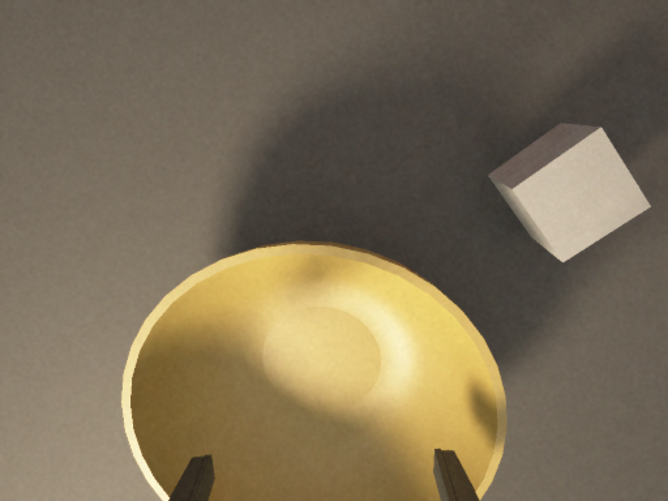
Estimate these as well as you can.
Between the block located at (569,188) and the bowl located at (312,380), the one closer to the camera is the block.
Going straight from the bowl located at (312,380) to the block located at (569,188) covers 13 cm.
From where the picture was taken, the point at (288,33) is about 16 cm away.
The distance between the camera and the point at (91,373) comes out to 21 cm.
